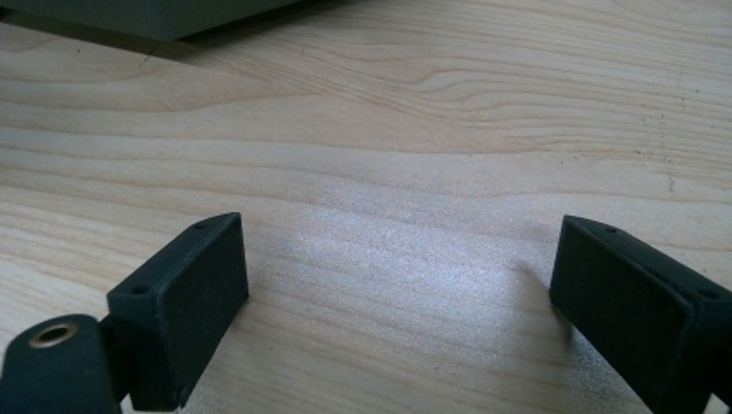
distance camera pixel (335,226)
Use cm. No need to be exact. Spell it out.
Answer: eight centimetres
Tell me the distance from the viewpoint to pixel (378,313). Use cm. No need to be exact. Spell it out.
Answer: seven centimetres
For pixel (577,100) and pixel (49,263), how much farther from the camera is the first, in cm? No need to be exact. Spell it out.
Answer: two centimetres
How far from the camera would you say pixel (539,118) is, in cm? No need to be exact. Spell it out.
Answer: nine centimetres
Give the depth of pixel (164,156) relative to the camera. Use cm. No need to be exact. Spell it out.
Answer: eight centimetres
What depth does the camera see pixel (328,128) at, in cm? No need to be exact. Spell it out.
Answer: nine centimetres
